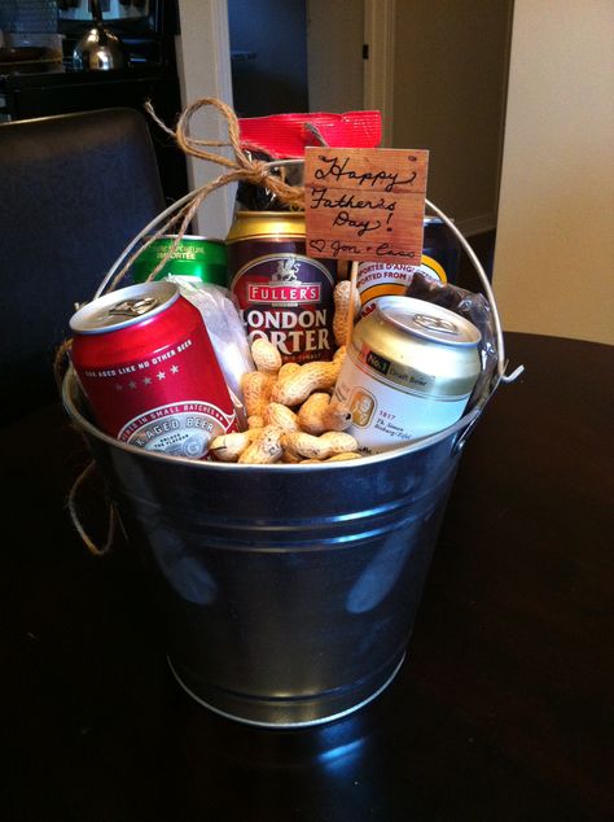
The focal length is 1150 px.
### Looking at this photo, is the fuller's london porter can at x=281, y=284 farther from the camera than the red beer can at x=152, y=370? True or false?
True.

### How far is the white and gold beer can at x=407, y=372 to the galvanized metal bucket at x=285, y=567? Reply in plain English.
Roughly 0.11 m in a straight line.

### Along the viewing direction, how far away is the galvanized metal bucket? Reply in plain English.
The depth is 0.57 m.

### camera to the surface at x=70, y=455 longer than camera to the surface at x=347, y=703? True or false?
True.

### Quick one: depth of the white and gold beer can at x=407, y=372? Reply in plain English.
0.57 m or so.

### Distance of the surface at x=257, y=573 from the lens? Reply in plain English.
Its depth is about 0.57 m.

